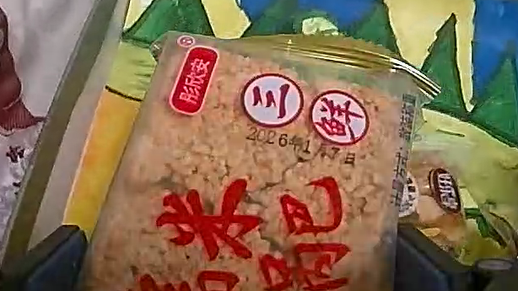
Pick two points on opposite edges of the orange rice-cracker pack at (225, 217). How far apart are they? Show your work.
True size ≈ 7.1 cm
Endpoints: (105, 201), (394, 241)
Apparent size = sqrt((394 - 105)^2 + (241 - 201)^2) = 292 px
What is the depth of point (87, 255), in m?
0.14
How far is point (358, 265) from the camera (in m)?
0.14
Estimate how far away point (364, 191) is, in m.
0.15
